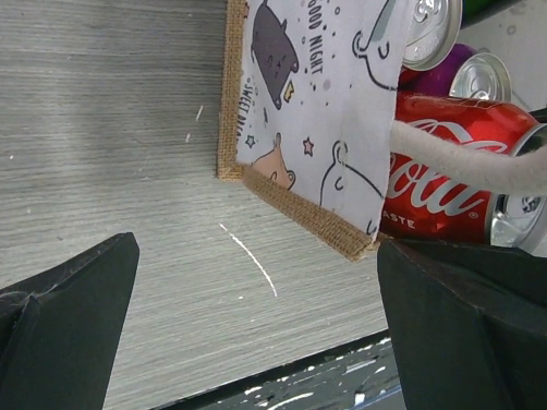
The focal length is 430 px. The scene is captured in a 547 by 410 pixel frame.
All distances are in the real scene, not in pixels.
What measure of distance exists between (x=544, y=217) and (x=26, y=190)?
243 mm

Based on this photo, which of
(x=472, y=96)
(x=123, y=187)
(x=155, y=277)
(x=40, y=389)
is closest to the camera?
(x=40, y=389)

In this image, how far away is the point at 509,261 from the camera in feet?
0.415

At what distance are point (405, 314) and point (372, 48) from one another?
8.8 cm

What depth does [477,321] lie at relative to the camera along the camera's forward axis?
83 millimetres

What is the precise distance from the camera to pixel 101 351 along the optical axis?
0.383 feet

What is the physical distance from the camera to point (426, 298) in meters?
0.108

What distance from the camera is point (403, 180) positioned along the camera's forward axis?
6.26 inches

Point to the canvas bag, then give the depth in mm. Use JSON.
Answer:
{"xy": [317, 73], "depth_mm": 173}

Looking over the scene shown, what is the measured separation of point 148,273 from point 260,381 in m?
0.136

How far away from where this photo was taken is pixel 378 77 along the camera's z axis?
0.144m

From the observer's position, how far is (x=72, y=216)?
0.786 ft

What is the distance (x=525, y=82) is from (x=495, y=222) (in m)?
0.149

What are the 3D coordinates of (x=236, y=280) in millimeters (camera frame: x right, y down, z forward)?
(-26, 54, 307)

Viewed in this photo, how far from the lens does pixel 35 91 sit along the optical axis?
0.216m

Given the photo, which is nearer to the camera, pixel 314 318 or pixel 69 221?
pixel 69 221

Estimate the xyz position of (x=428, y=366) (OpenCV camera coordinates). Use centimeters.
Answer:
(3.8, 4.0, 10.7)

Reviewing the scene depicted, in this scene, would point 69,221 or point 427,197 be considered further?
point 69,221
